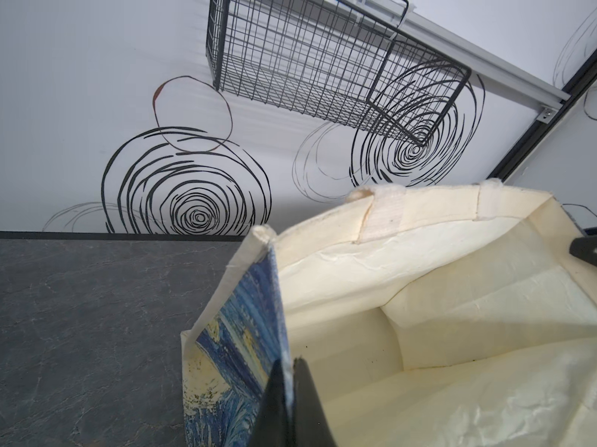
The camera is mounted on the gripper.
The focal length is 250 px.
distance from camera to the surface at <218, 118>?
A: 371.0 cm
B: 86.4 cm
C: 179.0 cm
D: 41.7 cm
D
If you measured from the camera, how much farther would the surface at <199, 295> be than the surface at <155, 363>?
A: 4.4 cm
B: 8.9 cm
B
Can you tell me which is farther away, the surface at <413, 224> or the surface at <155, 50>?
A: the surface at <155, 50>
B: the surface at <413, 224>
A
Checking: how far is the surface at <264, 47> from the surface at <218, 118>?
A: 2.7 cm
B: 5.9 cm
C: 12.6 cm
C
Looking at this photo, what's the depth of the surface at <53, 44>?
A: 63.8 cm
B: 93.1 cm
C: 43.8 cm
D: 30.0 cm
D
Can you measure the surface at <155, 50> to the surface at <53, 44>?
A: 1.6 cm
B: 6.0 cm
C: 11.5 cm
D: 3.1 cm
C
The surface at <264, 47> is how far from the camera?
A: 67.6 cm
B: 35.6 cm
B
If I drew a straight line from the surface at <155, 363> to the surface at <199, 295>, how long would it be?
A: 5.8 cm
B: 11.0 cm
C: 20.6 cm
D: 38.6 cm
B
